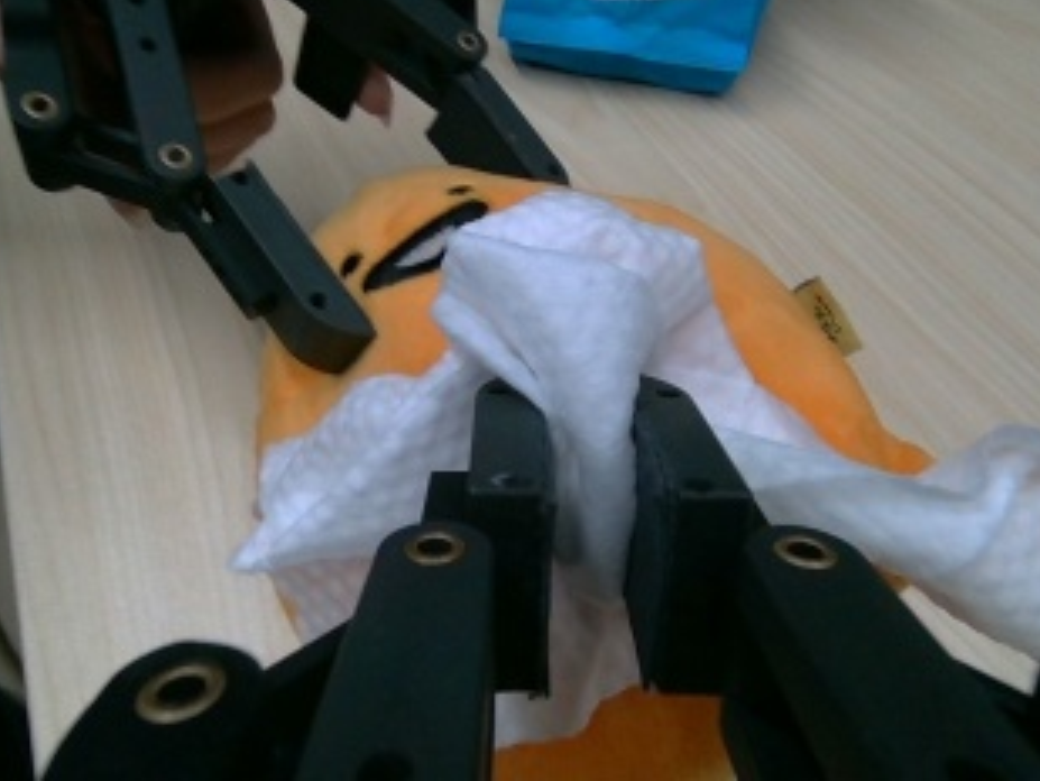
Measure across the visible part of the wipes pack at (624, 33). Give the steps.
Actual span ≈ 10.7 cm
Opposite edges: (503, 33), (752, 33)
Apparent span = 752 - 503 = 249 px
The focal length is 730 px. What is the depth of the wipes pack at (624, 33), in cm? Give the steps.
Distance from the camera = focal length · actual span / apparent span = 730 · 10.7 / 249 = 31.4 cm
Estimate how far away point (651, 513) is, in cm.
7.7
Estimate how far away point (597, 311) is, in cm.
8.7
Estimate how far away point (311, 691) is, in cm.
6.3
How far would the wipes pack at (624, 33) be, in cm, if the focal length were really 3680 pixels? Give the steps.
Distance from the camera = focal length · actual span / apparent span = 3680 · 10.7 / 249 = 158.1 cm
